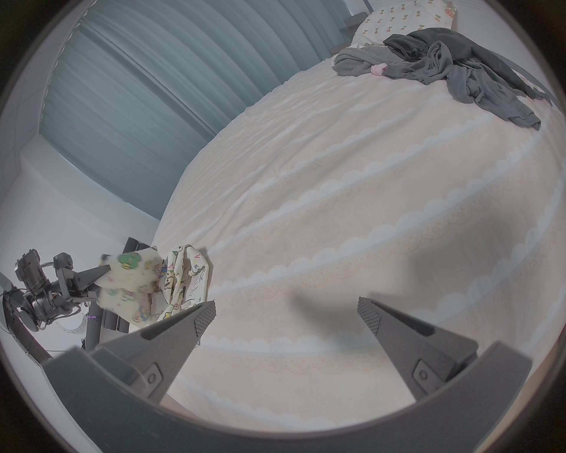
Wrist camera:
- Which object, the spot at (276, 200) or the spot at (205, 164), has more distance to the camera? Answer in a sentence.
- Ranking the spot at (276, 200) and the spot at (205, 164) by depth, the farther comes out as the spot at (205, 164).
- How far into the scene is the spot at (334, 268), counting from the camera? Answer in a sentence.
- The spot at (334, 268) appears at a camera distance of 0.132 m.
- From where this photo was taken, how far away is the spot at (353, 173)? Answer in a sentence.
- In camera coordinates, the spot at (353, 173) has a depth of 0.166 m.
- What's the distance from my viewpoint to the spot at (256, 361)? Tell me briefly.
- The spot at (256, 361) is at a depth of 0.123 m.
- What is the depth value of the spot at (207, 287)? Answer in a sentence.
- The spot at (207, 287) has a depth from the camera of 0.222 m.
- what is distance of the spot at (151, 199) to the camera
Answer in a sentence.
- The picture puts the spot at (151, 199) at a depth of 1.749 m.
